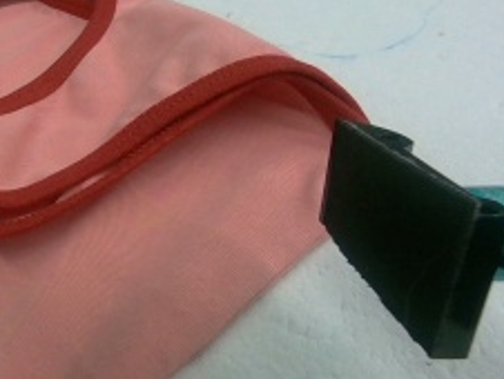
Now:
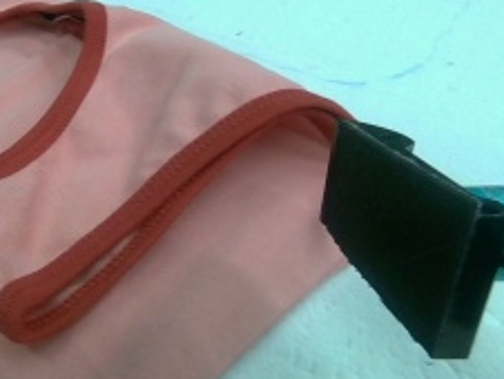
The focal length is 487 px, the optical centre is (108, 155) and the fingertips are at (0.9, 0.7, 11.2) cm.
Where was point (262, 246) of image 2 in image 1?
[249, 210]
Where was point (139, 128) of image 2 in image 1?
[131, 83]
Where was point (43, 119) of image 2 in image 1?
[47, 71]
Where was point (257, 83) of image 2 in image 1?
[244, 48]
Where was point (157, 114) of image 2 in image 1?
[150, 72]
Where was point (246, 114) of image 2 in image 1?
[228, 73]
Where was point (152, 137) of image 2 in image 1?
[140, 90]
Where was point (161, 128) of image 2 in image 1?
[149, 83]
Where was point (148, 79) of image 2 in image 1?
[147, 40]
